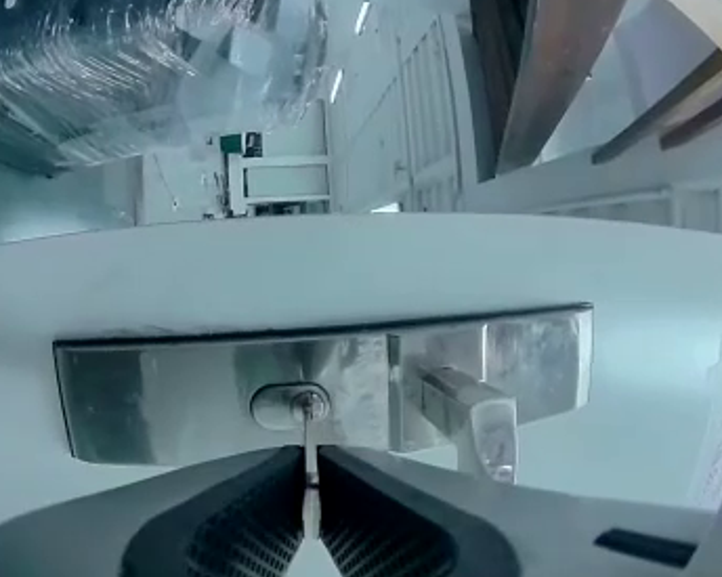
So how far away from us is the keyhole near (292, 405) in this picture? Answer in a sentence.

In this image, the depth of the keyhole near (292, 405) is roughly 15.0 centimeters.

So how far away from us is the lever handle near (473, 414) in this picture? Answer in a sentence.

In this image, the depth of the lever handle near (473, 414) is roughly 12.1 centimeters.

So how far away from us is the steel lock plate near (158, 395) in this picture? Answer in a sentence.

In this image, the depth of the steel lock plate near (158, 395) is roughly 13.3 centimeters.

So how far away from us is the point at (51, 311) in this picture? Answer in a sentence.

In this image, the depth of the point at (51, 311) is roughly 12.0 centimeters.

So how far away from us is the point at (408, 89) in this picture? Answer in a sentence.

In this image, the depth of the point at (408, 89) is roughly 273.0 centimeters.

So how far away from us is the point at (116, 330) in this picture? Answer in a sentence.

In this image, the depth of the point at (116, 330) is roughly 13.1 centimeters.

